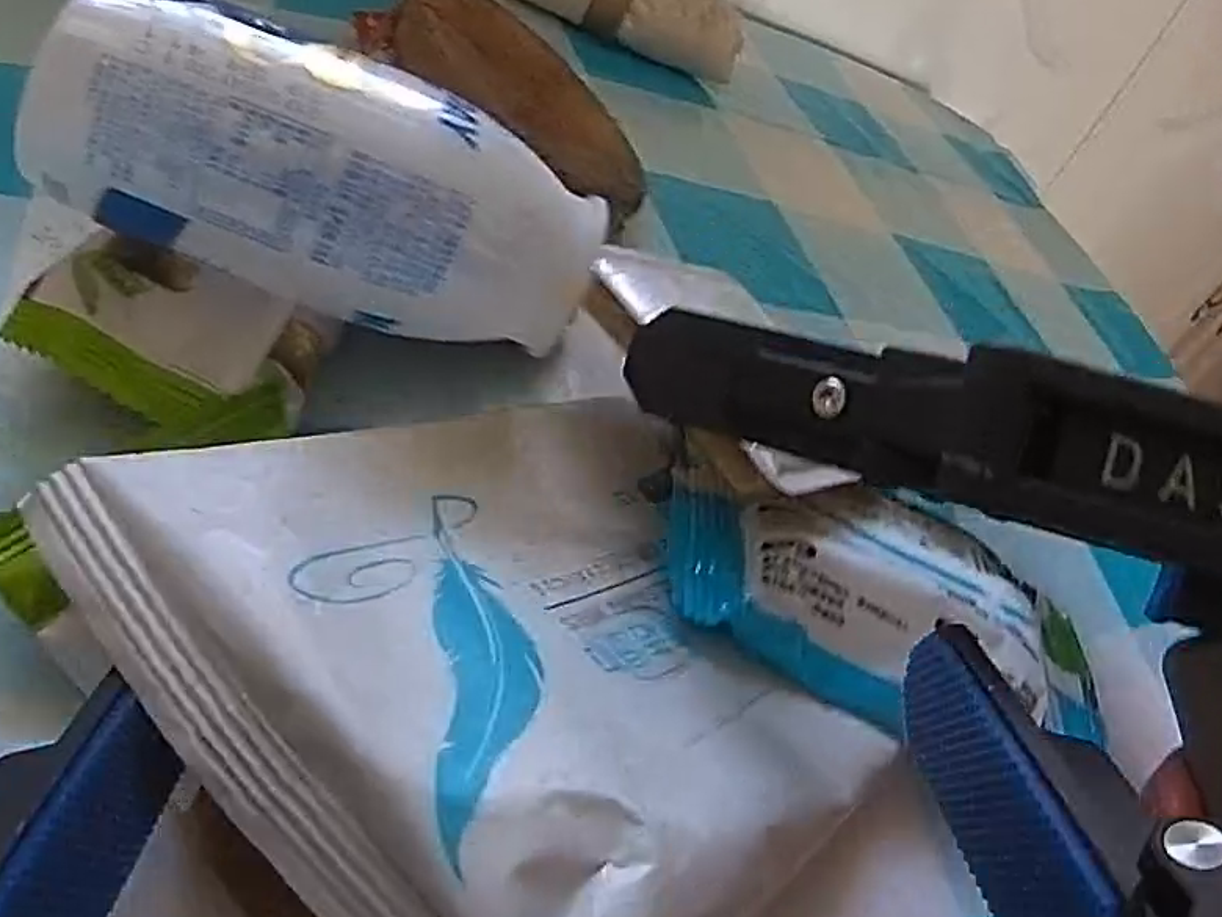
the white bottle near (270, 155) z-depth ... 13.3 centimeters
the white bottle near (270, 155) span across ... 3.8 centimeters
